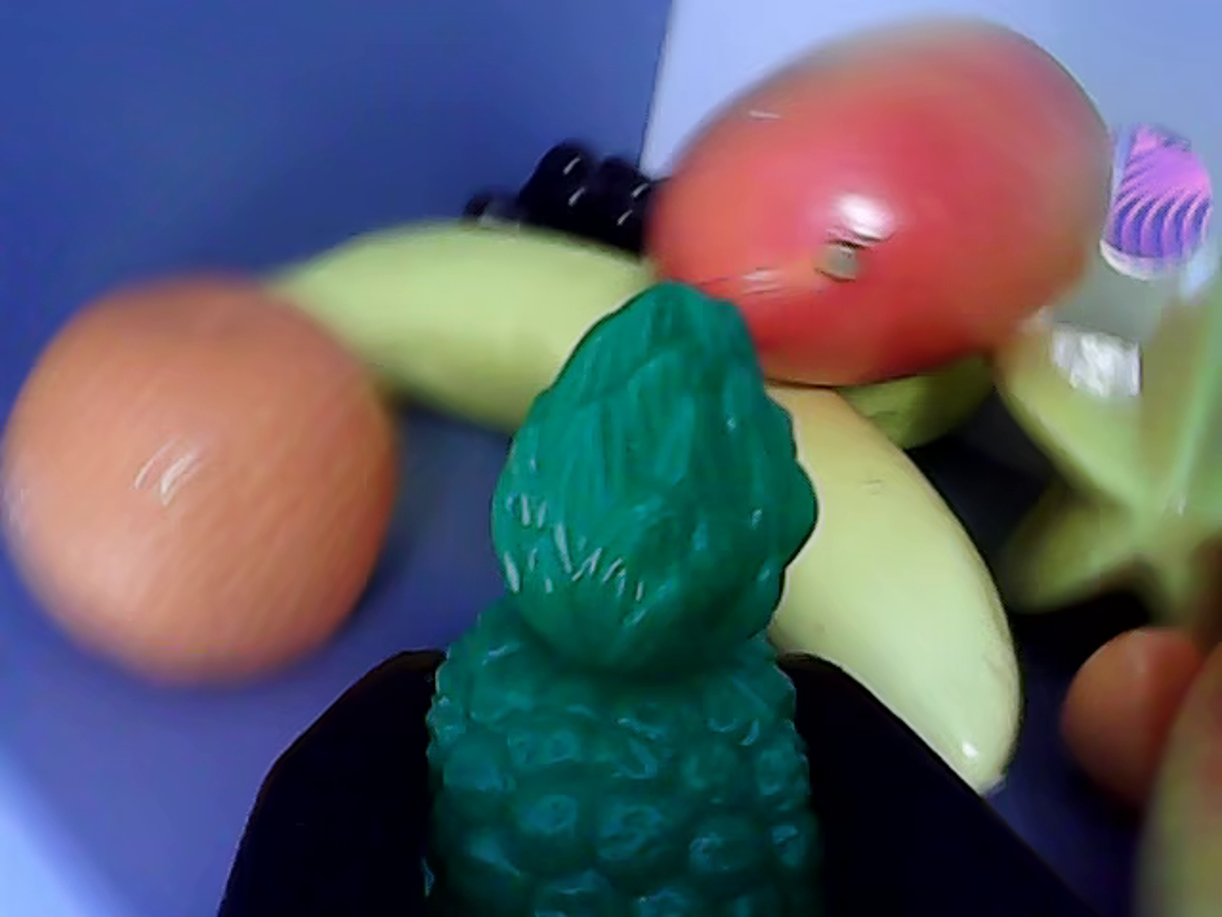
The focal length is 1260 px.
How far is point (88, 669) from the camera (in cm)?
16.0
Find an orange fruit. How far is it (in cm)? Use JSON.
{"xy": [193, 469], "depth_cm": 14.2}
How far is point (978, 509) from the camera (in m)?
0.251
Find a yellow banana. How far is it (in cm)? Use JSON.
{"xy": [898, 575], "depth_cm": 17.0}
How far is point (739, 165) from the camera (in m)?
0.174
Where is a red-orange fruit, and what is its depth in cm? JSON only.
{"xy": [879, 201], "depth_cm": 16.8}
